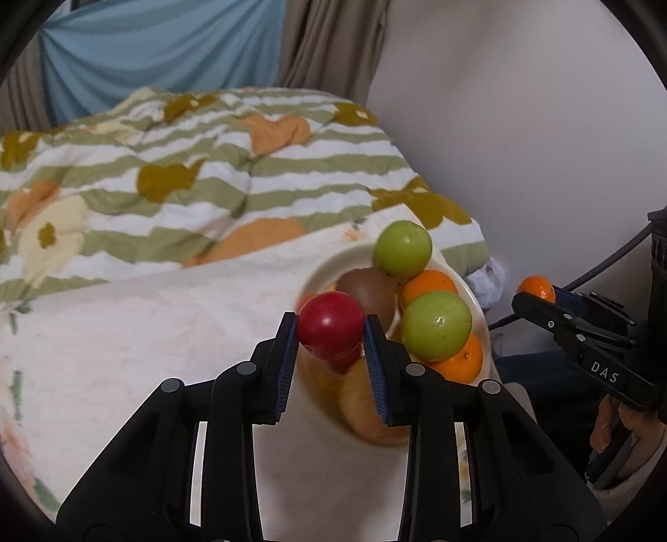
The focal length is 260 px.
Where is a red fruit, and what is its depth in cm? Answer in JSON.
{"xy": [330, 329], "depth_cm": 10.6}
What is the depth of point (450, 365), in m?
0.182
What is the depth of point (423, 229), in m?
0.218
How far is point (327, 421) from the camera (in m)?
0.152
